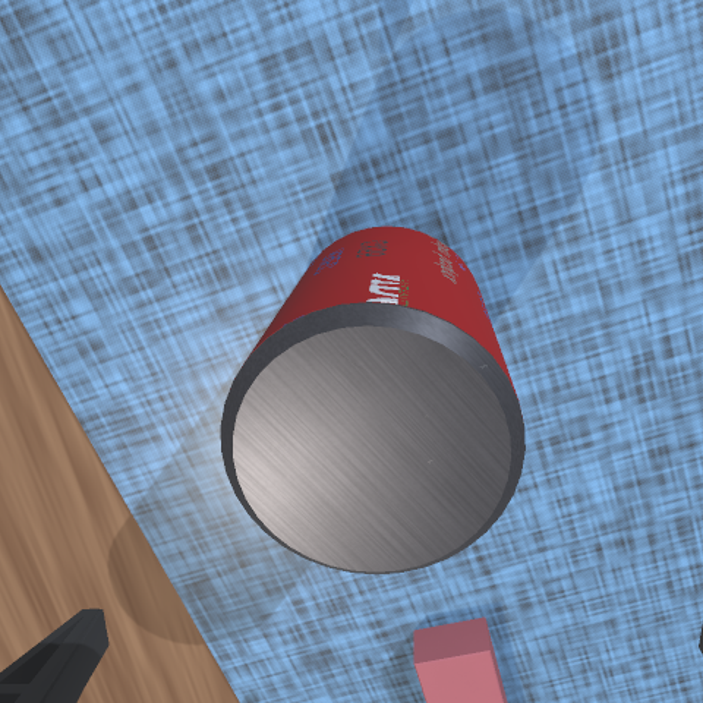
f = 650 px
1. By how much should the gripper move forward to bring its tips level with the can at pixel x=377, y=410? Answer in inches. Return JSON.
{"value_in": 1.8}
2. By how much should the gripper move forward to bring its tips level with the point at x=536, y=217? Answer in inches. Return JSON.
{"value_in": 6.1}
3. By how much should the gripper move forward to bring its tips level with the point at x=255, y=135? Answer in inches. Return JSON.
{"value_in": 6.1}
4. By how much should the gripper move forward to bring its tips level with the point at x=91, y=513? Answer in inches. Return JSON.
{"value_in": 6.5}
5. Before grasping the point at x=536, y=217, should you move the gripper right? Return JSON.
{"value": true}
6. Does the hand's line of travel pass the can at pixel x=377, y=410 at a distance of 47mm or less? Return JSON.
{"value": true}
